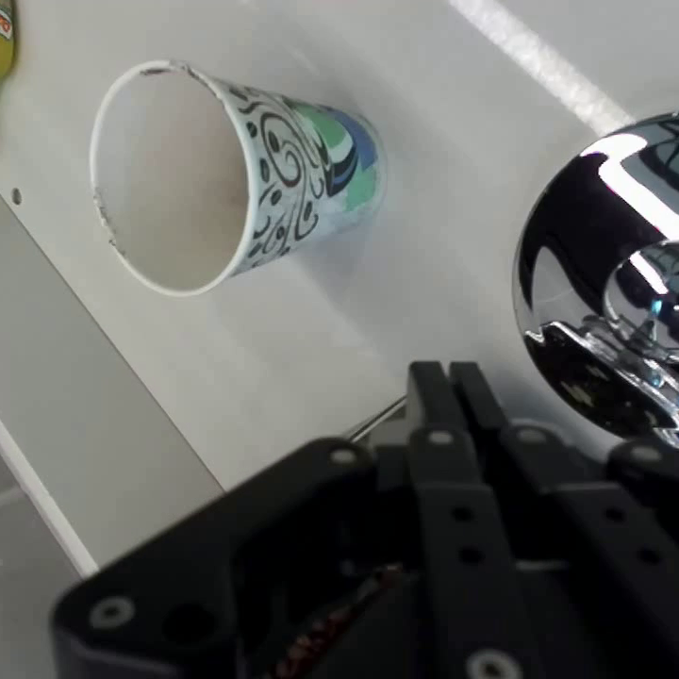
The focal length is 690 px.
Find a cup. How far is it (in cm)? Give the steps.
Location: (268, 163)
Endpoints: (189, 64), (274, 260)
Apparent size = √((274 - 189)² + (260 - 64)²) = 214 px
Actual size ≈ 7.8 cm
Distance from the camera = focal length × actual size / apparent size = 690 × 7.8 / 214 = 25.1 cm
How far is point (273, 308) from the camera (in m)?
0.40
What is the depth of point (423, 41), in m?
0.31
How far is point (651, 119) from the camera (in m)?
0.26
